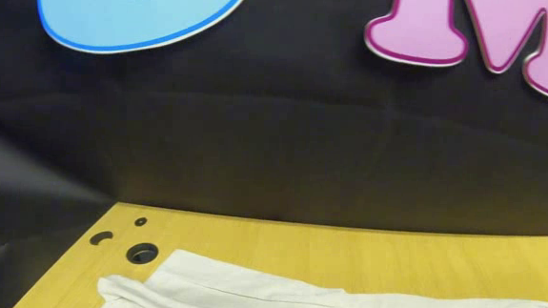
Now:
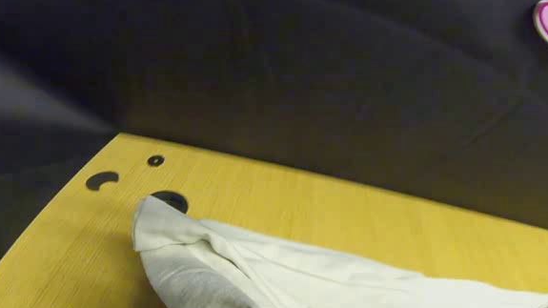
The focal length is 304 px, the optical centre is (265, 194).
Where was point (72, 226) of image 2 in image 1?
[75, 272]
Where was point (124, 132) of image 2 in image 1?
[120, 201]
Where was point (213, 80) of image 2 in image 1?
[159, 160]
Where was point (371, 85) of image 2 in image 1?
[262, 145]
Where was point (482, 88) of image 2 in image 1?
[357, 123]
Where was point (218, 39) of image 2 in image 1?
[150, 133]
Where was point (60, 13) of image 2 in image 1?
[51, 122]
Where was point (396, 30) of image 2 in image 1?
[258, 101]
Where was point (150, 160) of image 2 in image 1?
[136, 221]
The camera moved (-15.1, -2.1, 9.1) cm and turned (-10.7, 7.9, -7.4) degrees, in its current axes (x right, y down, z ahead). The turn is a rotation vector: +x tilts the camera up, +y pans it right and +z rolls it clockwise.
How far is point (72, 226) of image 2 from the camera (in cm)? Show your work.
In image 1: (75, 272)
Lens distortion: too large to triangulate
Estimated depth ≈ 30.0 cm
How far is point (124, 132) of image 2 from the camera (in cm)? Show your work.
In image 1: (120, 201)
Lens distortion: too large to triangulate
Estimated depth ≈ 42.7 cm
